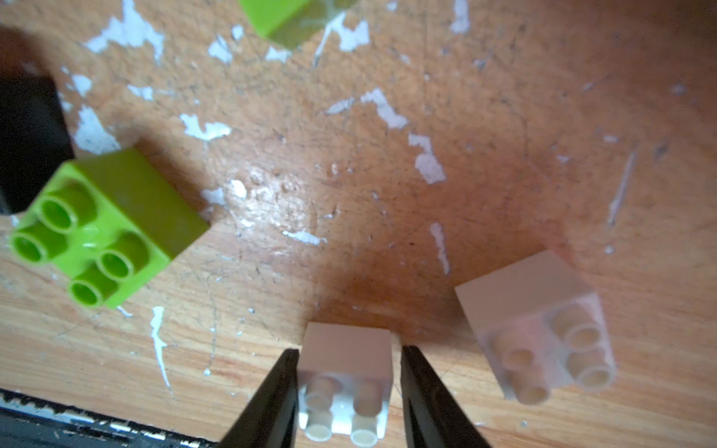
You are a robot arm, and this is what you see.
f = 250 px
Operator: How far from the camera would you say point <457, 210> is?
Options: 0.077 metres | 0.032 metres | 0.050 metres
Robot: 0.077 metres
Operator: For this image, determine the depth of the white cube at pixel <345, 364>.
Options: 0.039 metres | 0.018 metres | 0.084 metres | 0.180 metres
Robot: 0.084 metres
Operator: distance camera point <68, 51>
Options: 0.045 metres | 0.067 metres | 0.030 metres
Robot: 0.067 metres
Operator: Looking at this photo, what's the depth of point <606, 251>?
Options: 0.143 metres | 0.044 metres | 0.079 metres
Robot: 0.079 metres
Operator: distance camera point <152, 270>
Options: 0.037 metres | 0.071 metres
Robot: 0.071 metres
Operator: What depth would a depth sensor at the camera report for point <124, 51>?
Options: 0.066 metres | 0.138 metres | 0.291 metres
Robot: 0.066 metres
